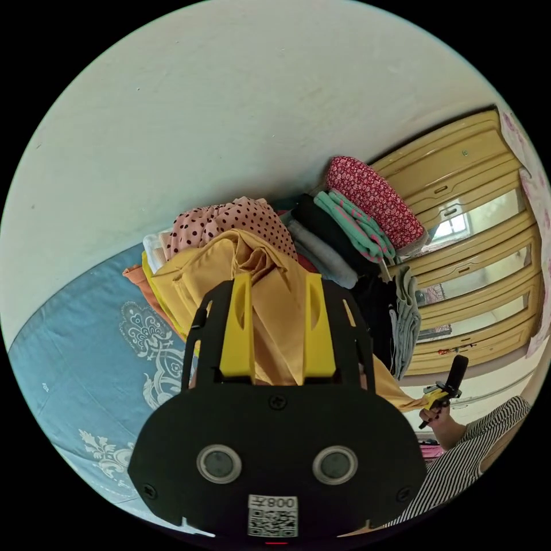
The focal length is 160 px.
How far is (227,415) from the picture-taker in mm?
42

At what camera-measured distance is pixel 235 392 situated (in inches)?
1.93

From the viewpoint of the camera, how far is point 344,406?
0.044 metres

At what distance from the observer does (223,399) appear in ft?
0.153

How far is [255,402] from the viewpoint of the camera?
0.153 feet

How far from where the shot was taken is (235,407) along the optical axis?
45mm

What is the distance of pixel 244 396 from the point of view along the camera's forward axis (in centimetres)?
4.8

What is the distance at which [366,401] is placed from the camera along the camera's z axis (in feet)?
0.146
